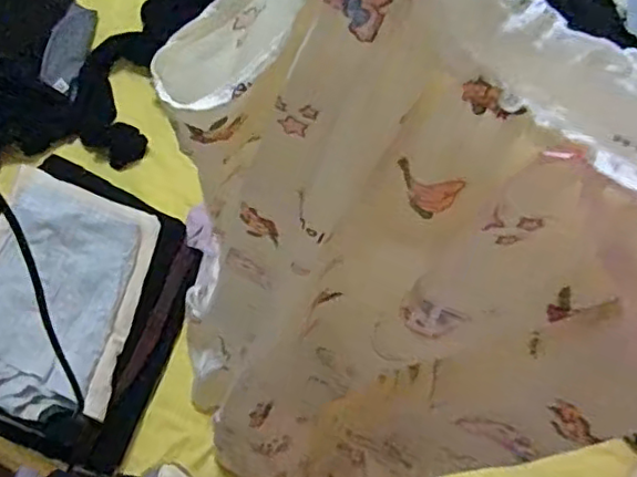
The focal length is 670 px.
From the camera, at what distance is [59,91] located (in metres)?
1.021

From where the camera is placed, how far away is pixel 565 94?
0.922ft

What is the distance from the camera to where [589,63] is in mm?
267

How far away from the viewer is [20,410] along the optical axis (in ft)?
2.610

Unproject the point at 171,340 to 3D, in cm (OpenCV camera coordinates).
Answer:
(-21.6, 14.2, 95.1)

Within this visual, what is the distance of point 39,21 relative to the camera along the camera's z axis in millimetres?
985

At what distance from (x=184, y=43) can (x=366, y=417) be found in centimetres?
57.8

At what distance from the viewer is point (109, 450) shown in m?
0.892

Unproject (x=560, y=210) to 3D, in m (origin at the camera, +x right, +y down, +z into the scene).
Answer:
(0.087, -0.013, 0.279)

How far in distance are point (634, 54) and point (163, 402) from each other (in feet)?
2.567

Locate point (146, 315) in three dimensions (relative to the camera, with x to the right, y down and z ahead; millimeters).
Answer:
(-242, 105, 914)

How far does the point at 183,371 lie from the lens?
0.925m

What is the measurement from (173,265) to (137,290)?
0.071 m

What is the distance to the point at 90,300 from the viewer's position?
858 mm

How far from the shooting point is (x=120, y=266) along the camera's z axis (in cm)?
87.7
